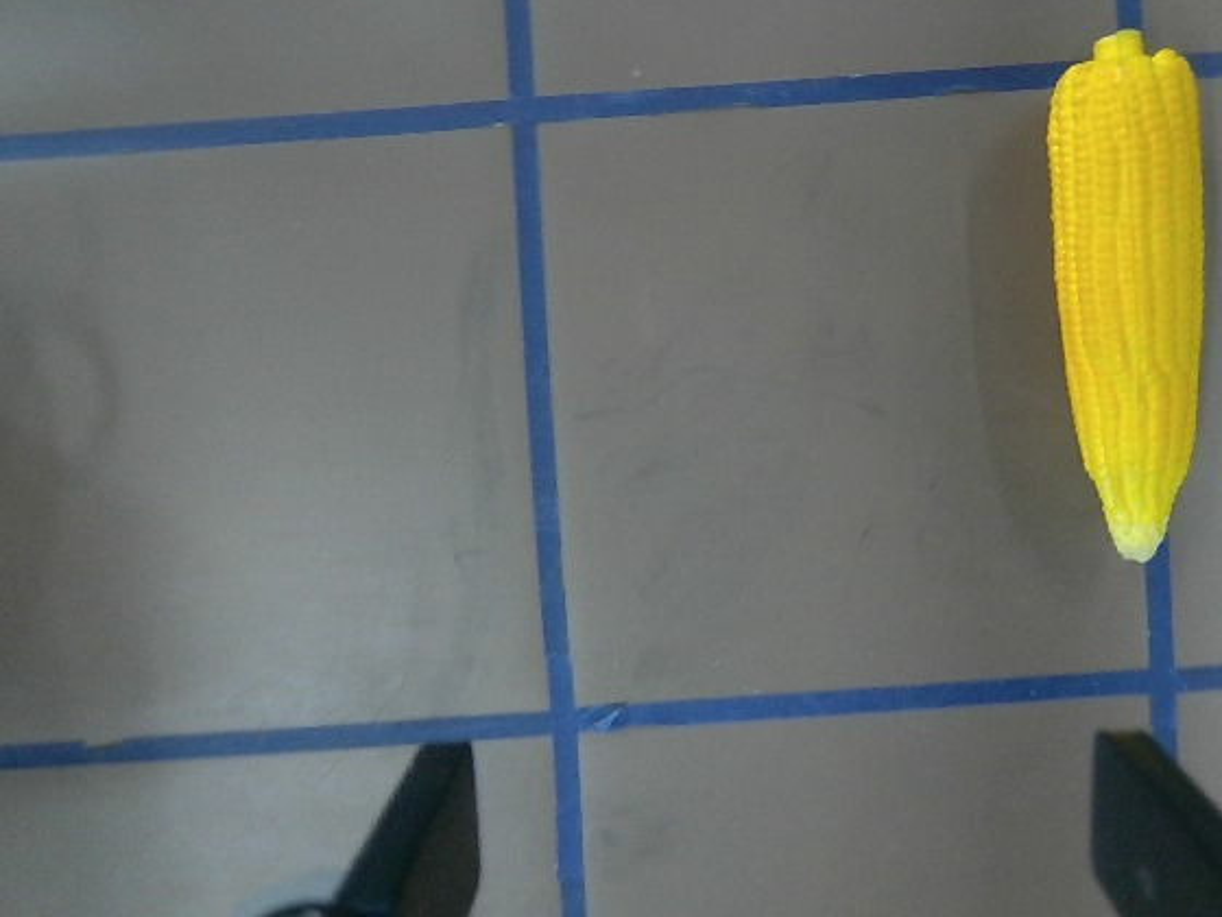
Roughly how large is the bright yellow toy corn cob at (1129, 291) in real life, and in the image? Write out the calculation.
True size ≈ 18.9 cm
Edges: (1119, 31), (1140, 559)
Apparent size = √((1140 - 1119)² + (559 - 31)²) = 528 px
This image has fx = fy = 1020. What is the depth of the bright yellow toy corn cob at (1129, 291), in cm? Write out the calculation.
Distance from the camera = focal length × true size / apparent size = 1020 × 18.9 / 528 = 36.5 cm
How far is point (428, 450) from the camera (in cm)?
39.6
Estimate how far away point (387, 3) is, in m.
0.389
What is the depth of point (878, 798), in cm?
40.1
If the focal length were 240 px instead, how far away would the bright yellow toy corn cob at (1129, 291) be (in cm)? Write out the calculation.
Distance from the camera = focal length × true size / apparent size = 240 × 18.9 / 528 = 8.6 cm
